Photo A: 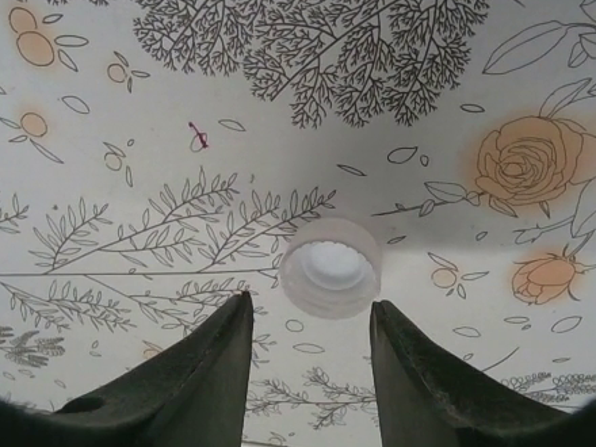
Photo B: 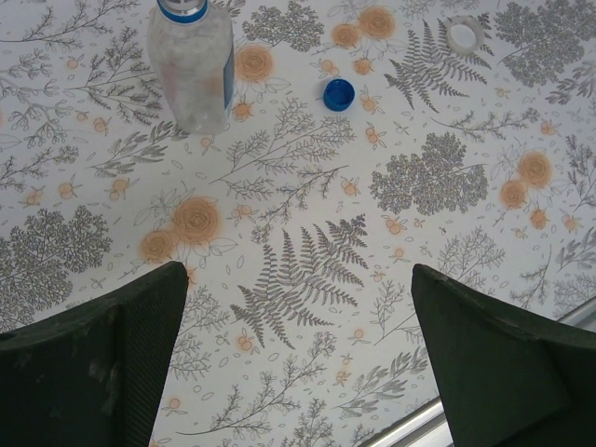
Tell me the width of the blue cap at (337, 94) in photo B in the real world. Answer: About 1.3 in.
